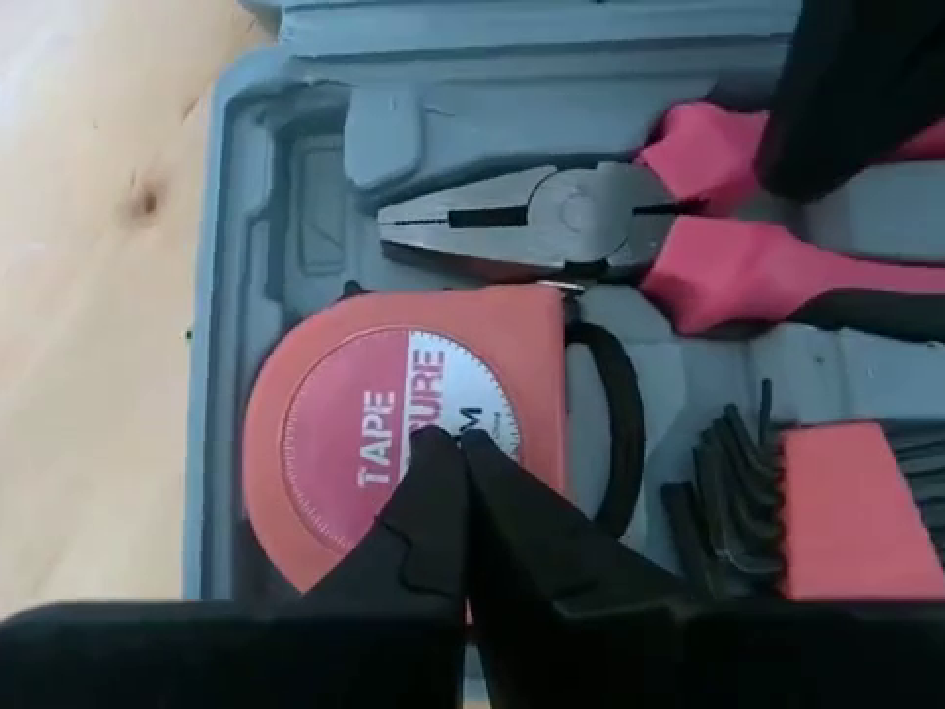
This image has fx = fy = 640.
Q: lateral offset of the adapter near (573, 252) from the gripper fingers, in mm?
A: No adapter in view.
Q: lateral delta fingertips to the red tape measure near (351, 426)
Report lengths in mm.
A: Left: 18 mm.
